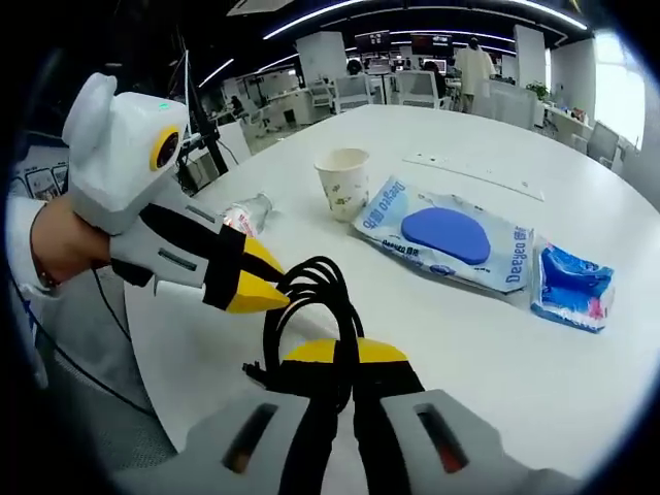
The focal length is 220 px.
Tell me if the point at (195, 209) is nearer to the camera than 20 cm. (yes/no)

yes

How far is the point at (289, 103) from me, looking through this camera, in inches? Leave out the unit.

153.8

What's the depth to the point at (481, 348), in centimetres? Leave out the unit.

14.3

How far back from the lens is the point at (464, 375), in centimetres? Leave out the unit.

13.1

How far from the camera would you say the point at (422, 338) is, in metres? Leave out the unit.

0.164

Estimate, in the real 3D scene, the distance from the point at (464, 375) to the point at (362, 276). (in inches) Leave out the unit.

5.6

